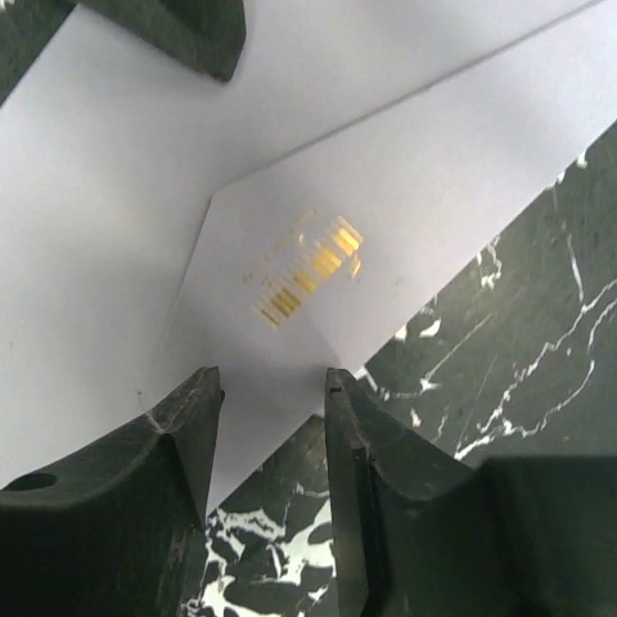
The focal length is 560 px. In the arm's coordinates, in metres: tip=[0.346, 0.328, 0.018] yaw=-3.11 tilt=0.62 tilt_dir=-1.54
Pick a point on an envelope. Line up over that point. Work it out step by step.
Envelope: at (53, 301)
Where the gripper would land: (268, 376)
Offset right in the image ≈ -0.056 m
Offset up in the image ≈ 0.022 m
Image right, in the arm's axes = (cos(yaw), sin(yaw)) = (cos(-3.11), sin(-3.11)) = (-1.000, -0.032)
Image up, in the arm's axes = (-sin(yaw), cos(yaw)) = (0.032, -1.000)
Move = offset right × image right + offset up × image up = -0.056 × (-1.000, -0.032) + 0.022 × (0.032, -1.000) = (0.057, -0.020) m
Target = tip + move = (0.346, 0.328) + (0.057, -0.020) = (0.403, 0.308) m
Length of the move = √(0.057² + (-0.020)²) = 0.060 m
Lined up before moving (within 0.02 m)? 0.060 ≥ 0.02, so no
